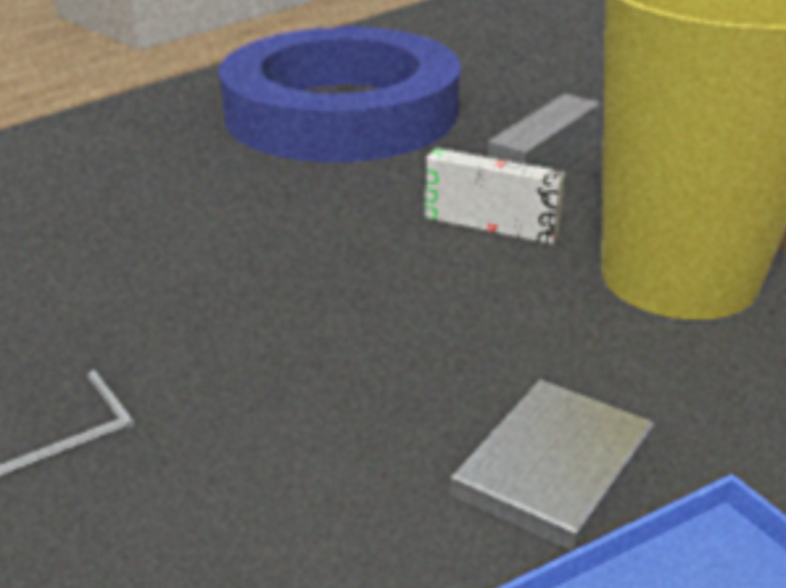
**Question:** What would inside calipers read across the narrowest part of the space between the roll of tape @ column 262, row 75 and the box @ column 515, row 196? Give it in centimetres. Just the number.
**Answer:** 5.4

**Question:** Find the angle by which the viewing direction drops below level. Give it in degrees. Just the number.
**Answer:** 32

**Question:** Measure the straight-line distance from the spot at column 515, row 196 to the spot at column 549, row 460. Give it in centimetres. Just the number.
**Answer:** 13.8

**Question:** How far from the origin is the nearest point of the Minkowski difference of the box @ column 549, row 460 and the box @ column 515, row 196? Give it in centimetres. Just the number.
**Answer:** 9.6

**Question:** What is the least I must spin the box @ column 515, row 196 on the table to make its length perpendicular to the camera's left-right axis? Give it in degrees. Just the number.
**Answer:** 66

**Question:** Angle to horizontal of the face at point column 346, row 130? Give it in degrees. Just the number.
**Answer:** 90

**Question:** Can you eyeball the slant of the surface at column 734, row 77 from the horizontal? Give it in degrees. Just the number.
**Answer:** 83

